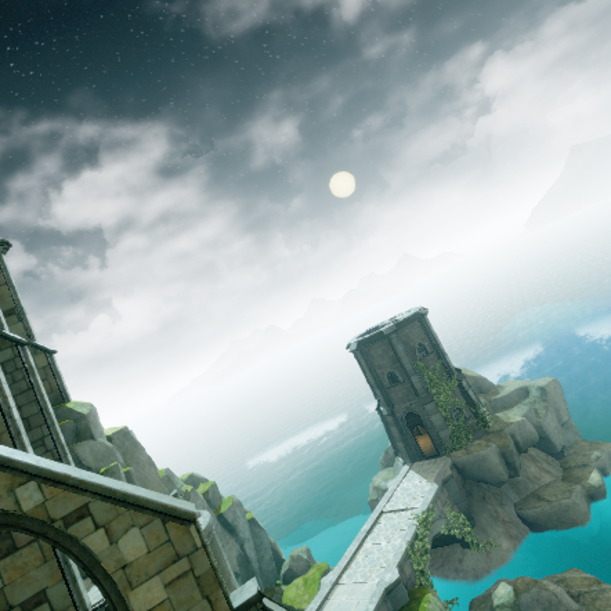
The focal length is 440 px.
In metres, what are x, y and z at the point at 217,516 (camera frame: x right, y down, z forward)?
(-5.20, 12.07, 26.89)

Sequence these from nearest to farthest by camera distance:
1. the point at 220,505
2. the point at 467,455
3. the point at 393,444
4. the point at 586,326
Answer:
the point at 220,505, the point at 467,455, the point at 393,444, the point at 586,326

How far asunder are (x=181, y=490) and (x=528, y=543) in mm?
21436

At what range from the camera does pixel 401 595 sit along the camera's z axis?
22829 millimetres

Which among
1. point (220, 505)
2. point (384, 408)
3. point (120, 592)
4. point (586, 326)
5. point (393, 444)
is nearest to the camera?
point (120, 592)

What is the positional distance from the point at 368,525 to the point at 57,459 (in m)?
19.1

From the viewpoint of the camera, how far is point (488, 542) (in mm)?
29393

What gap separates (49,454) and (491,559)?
25771mm

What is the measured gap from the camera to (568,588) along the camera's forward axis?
940 inches

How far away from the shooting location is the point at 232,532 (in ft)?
88.8

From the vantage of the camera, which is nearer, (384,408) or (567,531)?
(567,531)

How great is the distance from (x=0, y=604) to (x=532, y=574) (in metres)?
27.2

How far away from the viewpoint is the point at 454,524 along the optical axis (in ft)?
93.6

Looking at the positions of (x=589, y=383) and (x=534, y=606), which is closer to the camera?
(x=534, y=606)

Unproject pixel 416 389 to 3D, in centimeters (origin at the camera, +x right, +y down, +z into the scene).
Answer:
(809, 593, 3378)

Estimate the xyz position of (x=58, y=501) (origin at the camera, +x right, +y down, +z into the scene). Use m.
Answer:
(-5.62, 4.37, 10.27)

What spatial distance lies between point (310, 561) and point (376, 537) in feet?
18.5

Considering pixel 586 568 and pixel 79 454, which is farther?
pixel 586 568

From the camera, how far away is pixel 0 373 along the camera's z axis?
14185mm

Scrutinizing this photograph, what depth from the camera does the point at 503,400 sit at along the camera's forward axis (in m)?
37.7

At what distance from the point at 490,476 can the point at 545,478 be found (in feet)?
14.2

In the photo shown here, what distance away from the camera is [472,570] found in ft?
94.5

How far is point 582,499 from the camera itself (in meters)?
29.3
